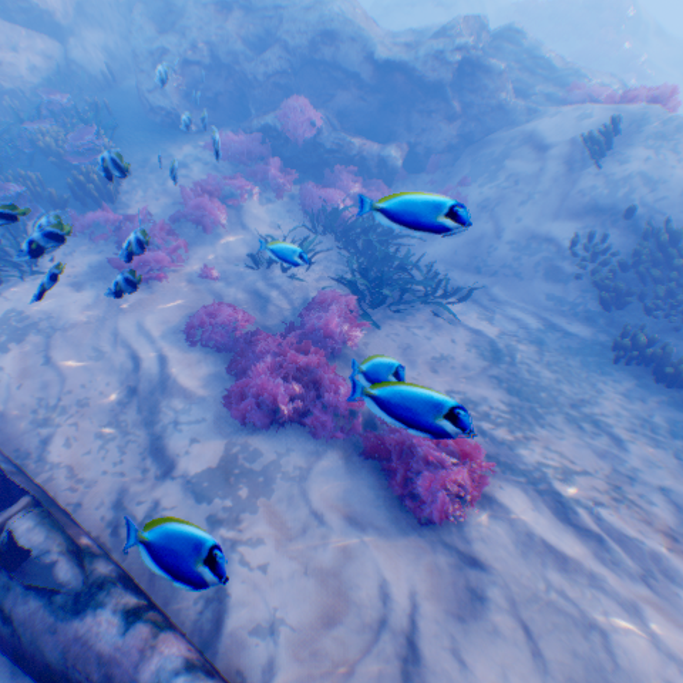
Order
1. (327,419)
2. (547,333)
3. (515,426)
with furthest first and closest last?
(547,333) → (515,426) → (327,419)

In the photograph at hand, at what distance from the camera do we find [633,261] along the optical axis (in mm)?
9683

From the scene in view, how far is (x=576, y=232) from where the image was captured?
10.5m

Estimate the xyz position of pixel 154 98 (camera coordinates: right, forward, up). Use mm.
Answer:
(-5533, 12466, 7159)

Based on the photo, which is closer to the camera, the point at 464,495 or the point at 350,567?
the point at 350,567

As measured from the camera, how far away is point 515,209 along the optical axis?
11421mm

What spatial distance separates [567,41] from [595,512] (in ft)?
101

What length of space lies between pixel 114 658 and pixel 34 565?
1986 mm

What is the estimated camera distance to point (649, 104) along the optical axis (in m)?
11.7

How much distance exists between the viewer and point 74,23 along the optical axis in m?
13.7

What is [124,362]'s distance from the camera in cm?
759

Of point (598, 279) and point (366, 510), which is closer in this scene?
point (366, 510)

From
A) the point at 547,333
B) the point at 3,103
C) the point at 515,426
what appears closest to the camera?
the point at 515,426

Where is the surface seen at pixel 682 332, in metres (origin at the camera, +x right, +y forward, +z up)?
(6.27, 9.16, 0.22)

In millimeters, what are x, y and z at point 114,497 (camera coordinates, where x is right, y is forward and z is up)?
(-2863, 5595, -1941)

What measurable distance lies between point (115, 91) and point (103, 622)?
50.6ft

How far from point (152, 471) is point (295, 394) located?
216 centimetres

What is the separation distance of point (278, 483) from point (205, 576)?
11.2 ft

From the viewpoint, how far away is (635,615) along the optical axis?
4682 millimetres

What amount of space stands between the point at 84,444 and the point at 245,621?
3499 millimetres

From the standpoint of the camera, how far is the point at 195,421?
6683mm

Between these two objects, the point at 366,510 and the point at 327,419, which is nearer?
the point at 366,510

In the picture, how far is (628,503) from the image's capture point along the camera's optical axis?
5.91 m
